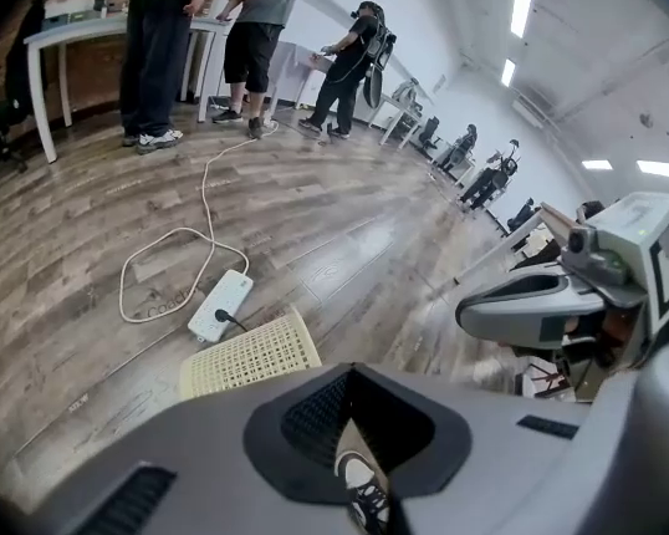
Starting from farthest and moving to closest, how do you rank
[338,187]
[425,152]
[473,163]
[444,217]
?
1. [425,152]
2. [473,163]
3. [444,217]
4. [338,187]

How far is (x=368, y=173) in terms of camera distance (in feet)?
5.43

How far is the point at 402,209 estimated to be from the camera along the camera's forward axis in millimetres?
1466

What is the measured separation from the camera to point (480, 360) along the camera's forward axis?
0.81 metres

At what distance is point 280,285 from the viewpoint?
634 millimetres

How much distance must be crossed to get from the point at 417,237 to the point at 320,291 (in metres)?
0.94

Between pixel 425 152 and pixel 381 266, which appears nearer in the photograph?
pixel 381 266

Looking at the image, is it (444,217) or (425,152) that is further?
(425,152)

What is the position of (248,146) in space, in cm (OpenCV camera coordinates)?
(-60.0, -82.8, 111.1)

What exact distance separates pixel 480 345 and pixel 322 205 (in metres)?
1.25

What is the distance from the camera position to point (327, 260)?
79.1cm

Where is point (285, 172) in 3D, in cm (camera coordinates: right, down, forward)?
(-30.7, -58.6, 107.8)

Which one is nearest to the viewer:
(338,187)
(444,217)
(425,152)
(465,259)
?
(338,187)

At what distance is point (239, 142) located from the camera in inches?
43.20

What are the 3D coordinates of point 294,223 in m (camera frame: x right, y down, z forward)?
(-0.186, -0.203, 0.844)

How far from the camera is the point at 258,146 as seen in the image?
115.3 cm

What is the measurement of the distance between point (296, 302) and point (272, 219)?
1.333 ft

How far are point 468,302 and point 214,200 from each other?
92.9 cm

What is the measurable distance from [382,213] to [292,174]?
64.9 cm

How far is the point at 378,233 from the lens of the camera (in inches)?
42.78

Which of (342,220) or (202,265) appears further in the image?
(342,220)

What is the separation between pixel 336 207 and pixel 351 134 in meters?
2.09

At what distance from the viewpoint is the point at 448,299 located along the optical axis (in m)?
1.00
